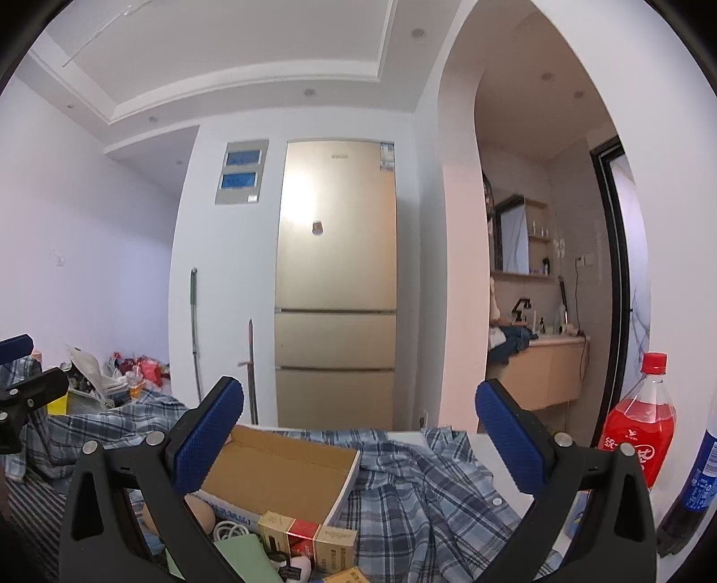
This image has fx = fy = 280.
distance from the spot at pixel column 354, row 380 to the spot at pixel column 447, row 173? Give it in feet. Round it. Leave out the unit.

4

how far away is the spot at pixel column 286, row 518 from the spot at pixel column 434, row 398
Give it in feet. Round it. Leave out the unit.

4

From this vantage point, how far off is the spot at pixel column 447, row 173? Give it in feet. Round it. Leave out the unit.

4

Estimate the distance from the camera to the spot at pixel column 434, row 398. Give it in feet. Round it. Leave out the unit.

4

In terms of distance from the camera, does the spot at pixel column 236, row 158 exceed the spot at pixel column 286, row 518?

yes

Is the spot at pixel column 380, row 366 in excess of 2 ft from the lens?

yes

